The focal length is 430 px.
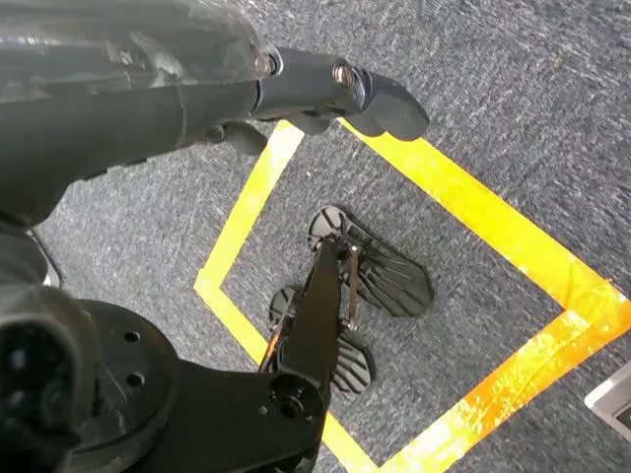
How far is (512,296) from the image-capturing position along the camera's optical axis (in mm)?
539

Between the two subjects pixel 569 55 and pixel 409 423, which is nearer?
pixel 569 55

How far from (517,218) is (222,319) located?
1.947 ft

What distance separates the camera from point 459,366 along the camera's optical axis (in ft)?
1.935

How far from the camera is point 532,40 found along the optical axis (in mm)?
485

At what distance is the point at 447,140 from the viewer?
556mm

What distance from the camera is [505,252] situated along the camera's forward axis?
1.754ft

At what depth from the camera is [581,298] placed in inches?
19.61

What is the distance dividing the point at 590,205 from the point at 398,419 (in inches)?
16.02

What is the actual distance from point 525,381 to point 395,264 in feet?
0.732

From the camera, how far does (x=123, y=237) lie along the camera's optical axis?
103.9cm

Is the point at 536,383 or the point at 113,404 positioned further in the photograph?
the point at 536,383

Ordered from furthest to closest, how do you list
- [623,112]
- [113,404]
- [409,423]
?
[409,423] → [623,112] → [113,404]

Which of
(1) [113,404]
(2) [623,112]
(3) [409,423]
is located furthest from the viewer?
(3) [409,423]

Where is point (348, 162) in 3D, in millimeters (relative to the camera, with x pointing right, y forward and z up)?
(50, 646, 113)

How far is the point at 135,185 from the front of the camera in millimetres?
979

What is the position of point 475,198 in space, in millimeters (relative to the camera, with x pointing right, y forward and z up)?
(206, 545, 49)

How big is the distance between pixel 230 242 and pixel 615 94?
2.083ft

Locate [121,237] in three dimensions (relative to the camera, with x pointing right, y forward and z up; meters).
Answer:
(-0.477, 1.042, -0.004)

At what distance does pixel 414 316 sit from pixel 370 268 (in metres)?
0.093

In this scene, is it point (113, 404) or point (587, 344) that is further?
point (587, 344)

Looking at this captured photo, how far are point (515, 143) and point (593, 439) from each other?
37.1 cm

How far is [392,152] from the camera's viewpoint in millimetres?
601
